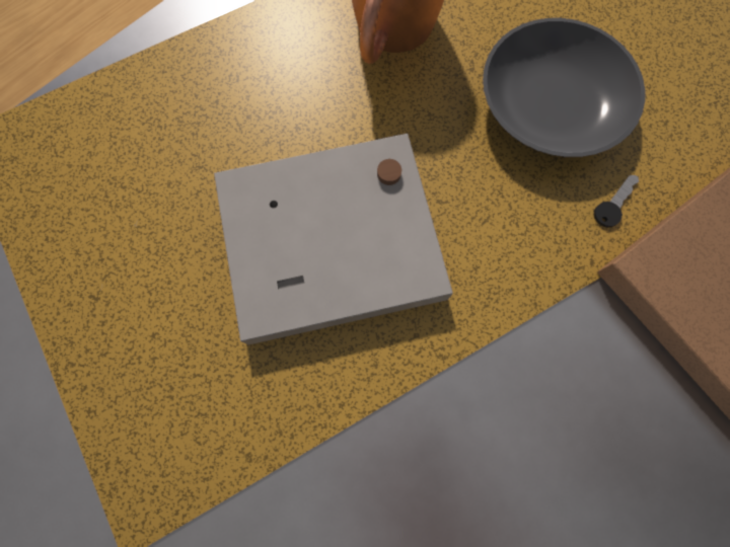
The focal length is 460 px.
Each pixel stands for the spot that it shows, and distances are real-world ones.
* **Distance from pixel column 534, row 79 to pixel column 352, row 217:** 18cm
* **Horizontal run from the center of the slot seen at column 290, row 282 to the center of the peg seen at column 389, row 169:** 10cm
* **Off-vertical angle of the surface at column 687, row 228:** 90 deg
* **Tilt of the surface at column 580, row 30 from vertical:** 35 deg
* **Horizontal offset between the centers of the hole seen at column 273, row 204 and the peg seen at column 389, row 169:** 8cm
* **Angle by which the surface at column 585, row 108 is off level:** 0 deg
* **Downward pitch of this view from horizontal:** 75 deg
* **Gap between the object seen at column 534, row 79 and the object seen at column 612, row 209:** 3cm
